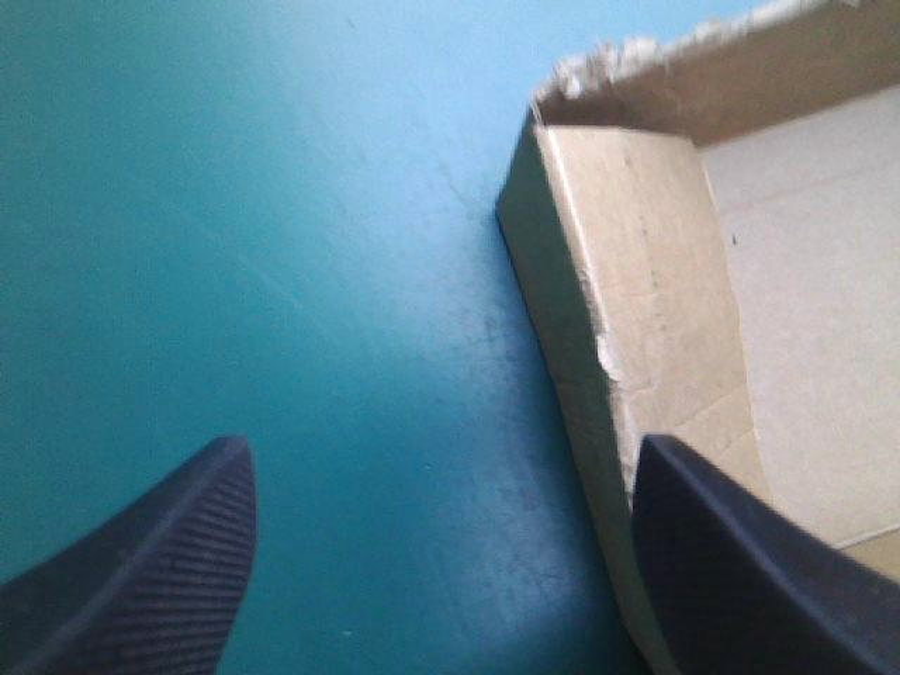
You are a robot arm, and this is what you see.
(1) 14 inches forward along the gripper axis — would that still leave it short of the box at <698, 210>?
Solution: no
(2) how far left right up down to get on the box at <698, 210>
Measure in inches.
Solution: 4.0 right; 0.3 up
